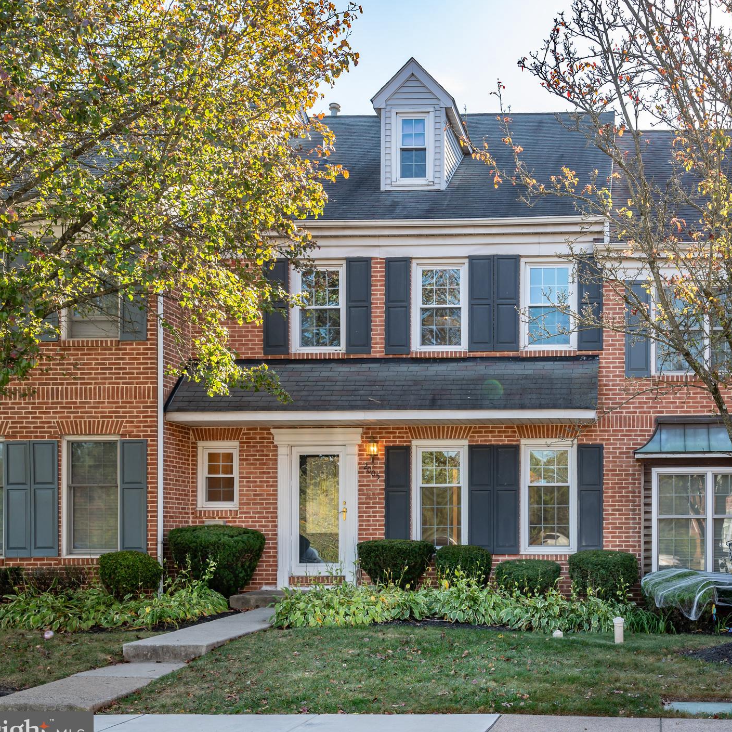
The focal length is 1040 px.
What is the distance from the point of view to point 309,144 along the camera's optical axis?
19093 millimetres

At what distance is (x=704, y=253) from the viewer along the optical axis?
9686mm

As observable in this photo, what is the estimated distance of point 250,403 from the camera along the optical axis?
619 inches

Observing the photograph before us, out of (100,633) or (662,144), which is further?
(662,144)

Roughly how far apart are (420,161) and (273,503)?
20.6ft

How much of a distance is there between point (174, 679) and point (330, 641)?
81.8 inches

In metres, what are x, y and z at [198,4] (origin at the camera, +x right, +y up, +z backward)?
(-1.90, 4.10, -11.70)

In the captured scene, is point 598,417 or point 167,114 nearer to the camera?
point 167,114

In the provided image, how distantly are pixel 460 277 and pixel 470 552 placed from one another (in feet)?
14.4

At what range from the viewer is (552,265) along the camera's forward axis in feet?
53.5

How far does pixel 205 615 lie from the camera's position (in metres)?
14.0

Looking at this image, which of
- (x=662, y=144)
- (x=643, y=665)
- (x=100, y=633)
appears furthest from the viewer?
(x=662, y=144)

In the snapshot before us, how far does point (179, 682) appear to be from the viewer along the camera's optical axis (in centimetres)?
995

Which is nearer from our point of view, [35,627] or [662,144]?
[35,627]

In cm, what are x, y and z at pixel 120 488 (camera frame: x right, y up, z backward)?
(-363, -182, -1533)

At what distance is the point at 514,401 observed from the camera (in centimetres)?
1515

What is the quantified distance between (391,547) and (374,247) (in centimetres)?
476

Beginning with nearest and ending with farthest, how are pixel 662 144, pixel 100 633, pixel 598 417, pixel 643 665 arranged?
pixel 643 665 < pixel 100 633 < pixel 598 417 < pixel 662 144

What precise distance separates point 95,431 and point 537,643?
748cm

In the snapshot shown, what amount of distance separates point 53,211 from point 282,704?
207 inches

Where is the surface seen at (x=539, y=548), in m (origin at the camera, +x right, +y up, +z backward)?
(2.63, -2.76, -15.75)

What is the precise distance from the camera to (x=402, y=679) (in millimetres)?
9682

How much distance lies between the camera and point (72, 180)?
10.7 meters
